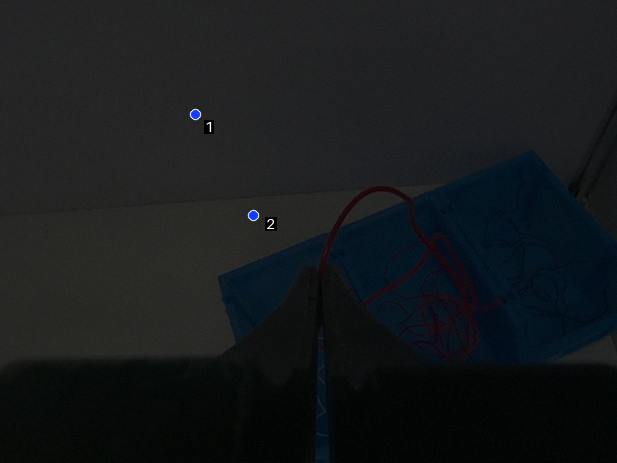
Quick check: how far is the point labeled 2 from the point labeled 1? around 20.1 cm
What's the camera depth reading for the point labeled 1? around 63.4 cm
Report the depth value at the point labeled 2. around 76.8 cm
